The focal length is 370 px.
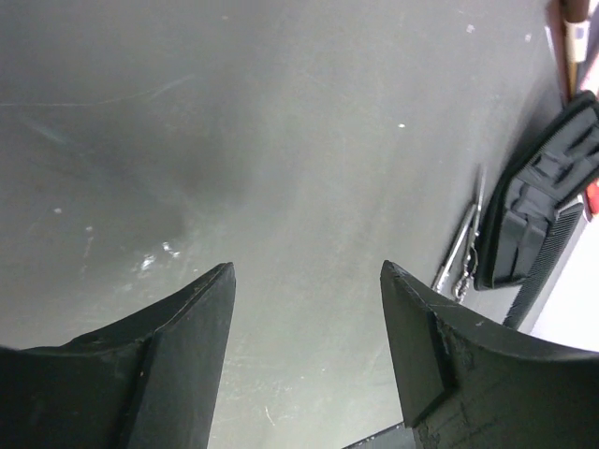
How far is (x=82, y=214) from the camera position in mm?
130

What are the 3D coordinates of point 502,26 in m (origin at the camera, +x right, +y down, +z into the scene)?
(0.142, -0.143, 0.260)

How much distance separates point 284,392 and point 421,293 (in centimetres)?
18.3

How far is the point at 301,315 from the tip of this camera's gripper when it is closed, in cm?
9.3

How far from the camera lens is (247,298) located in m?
0.20

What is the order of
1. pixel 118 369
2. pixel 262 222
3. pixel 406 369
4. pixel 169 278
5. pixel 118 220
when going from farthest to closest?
pixel 262 222 > pixel 169 278 > pixel 118 220 > pixel 406 369 > pixel 118 369

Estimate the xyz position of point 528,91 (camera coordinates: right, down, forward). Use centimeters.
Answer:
(20.2, -12.1, 32.5)

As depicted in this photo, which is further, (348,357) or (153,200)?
(348,357)

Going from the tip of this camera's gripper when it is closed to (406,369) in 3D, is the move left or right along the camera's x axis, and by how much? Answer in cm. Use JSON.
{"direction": "right", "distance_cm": 3.0}

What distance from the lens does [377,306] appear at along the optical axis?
293mm

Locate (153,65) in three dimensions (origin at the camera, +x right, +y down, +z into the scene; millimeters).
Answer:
(-53, -56, 127)

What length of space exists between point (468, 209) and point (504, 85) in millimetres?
108

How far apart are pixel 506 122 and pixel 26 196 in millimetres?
348

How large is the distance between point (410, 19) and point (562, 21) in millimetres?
212

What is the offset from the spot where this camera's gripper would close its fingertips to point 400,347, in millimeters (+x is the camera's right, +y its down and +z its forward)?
(30, 21, -30)

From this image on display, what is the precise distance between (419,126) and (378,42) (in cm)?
7.0

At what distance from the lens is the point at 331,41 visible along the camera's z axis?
0.17m

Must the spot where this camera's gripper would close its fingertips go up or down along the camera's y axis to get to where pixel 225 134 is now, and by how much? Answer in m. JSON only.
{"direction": "up", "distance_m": 0.057}

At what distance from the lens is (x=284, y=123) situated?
171mm

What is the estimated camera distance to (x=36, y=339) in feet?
0.44

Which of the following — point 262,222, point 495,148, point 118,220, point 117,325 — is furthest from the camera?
point 495,148

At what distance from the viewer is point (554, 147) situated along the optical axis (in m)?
0.35

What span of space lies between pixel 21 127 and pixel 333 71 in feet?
0.42

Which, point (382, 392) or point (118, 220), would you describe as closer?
point (118, 220)

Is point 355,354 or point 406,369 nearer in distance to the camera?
point 406,369

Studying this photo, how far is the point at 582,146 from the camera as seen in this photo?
392 millimetres

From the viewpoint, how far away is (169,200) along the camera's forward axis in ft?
0.49
